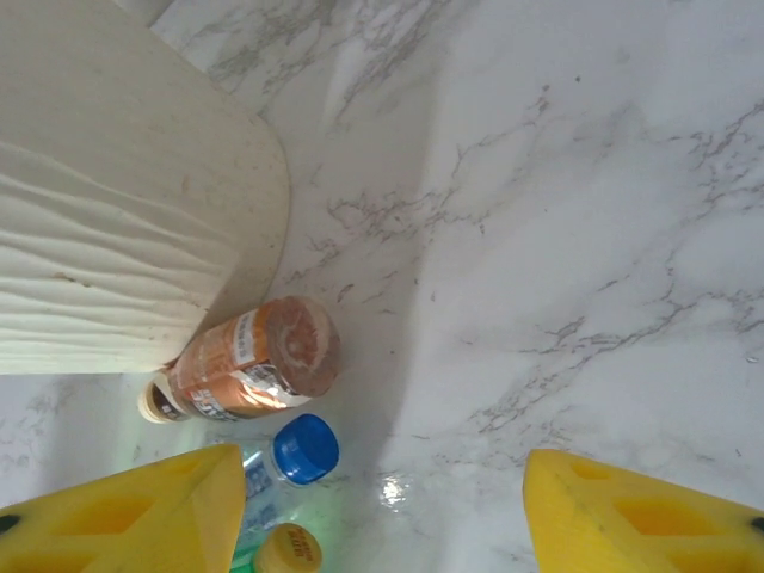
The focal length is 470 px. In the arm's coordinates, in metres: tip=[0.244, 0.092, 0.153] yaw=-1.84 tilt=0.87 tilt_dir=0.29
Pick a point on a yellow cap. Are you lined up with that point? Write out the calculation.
Yellow cap: at (287, 549)
Going straight down, the gripper lands at: (557, 445)
Error right in the image ≈ -0.121 m
Error up in the image ≈ -0.050 m
Image right, in the arm's axes = (cos(yaw), sin(yaw)) = (cos(-1.84), sin(-1.84)) = (-0.266, -0.964)
Image up, in the arm's axes = (-sin(yaw), cos(yaw)) = (0.964, -0.266)
Move = error right × image right + error up × image up = -0.121 × (-0.266, -0.964) + (-0.050) × (0.964, -0.266) = (-0.016, 0.130) m
New position = tip + move = (0.244, 0.092) + (-0.016, 0.130) = (0.228, 0.222) m
Distance to move = √((-0.016)² + 0.130²) = 0.131 m
Lined up (within 0.02 m)? 0.131 ≥ 0.02, so no
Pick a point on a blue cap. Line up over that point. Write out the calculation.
Blue cap: at (306, 448)
Going straight down, the gripper lands at: (557, 445)
Error right in the image ≈ -0.111 m
Error up in the image ≈ -0.003 m
Image right, in the arm's axes = (cos(yaw), sin(yaw)) = (cos(-1.84), sin(-1.84)) = (-0.266, -0.964)
Image up, in the arm's axes = (-sin(yaw), cos(yaw)) = (0.964, -0.266)
Move = error right × image right + error up × image up = -0.111 × (-0.266, -0.964) + (-0.003) × (0.964, -0.266) = (0.027, 0.108) m
New position = tip + move = (0.244, 0.092) + (0.027, 0.108) = (0.271, 0.200) m
Distance to move = √(0.027² + 0.108²) = 0.111 m
Lined up before moving (within 0.02 m)? 0.111 ≥ 0.02, so no
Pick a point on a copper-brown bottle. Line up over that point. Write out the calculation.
Copper-brown bottle: at (257, 358)
Going straight down, the gripper lands at: (557, 445)
Error right in the image ≈ -0.121 m
Error up in the image ≈ 0.039 m
Image right, in the arm's axes = (cos(yaw), sin(yaw)) = (cos(-1.84), sin(-1.84)) = (-0.266, -0.964)
Image up, in the arm's axes = (-sin(yaw), cos(yaw)) = (0.964, -0.266)
Move = error right × image right + error up × image up = -0.121 × (-0.266, -0.964) + 0.039 × (0.964, -0.266) = (0.070, 0.106) m
New position = tip + move = (0.244, 0.092) + (0.070, 0.106) = (0.314, 0.198) m
Distance to move = √(0.070² + 0.106²) = 0.127 m
Lined up before moving (within 0.02 m)? 0.127 ≥ 0.02, so no
